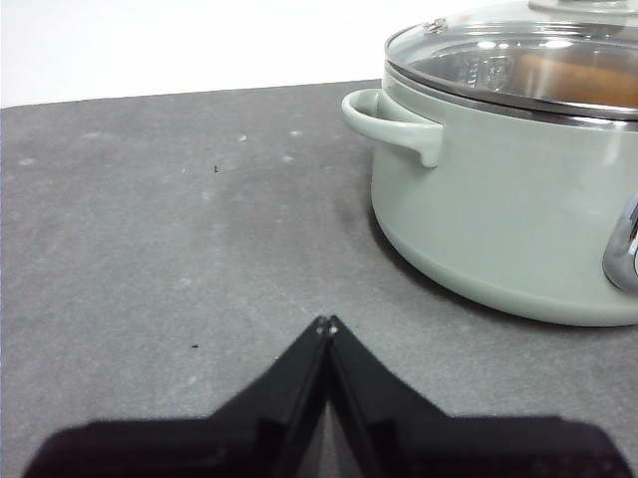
the pot at <497, 219> z-depth: 24 cm
measured depth of the corn at <573, 81>: 36 cm
which farther the spot at <72, 413> or the spot at <88, 239>: the spot at <88, 239>
the spot at <200, 35> observed depth: 67 cm
